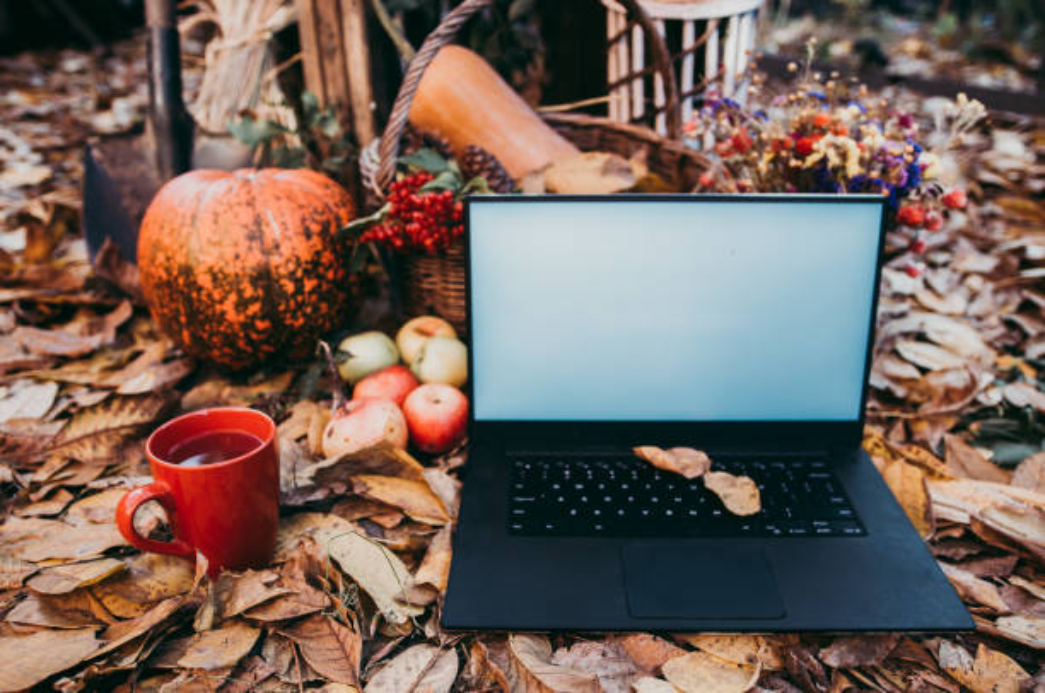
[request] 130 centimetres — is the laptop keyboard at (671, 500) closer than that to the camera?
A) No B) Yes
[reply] B)
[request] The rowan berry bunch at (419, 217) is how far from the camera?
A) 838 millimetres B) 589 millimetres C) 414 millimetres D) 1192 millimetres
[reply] A)
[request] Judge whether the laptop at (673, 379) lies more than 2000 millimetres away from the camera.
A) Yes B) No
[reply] B)
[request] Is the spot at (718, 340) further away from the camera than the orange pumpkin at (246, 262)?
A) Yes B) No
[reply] B)
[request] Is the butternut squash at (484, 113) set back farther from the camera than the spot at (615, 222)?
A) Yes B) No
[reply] A)
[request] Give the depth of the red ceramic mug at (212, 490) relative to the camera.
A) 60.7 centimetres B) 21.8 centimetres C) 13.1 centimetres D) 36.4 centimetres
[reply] A)
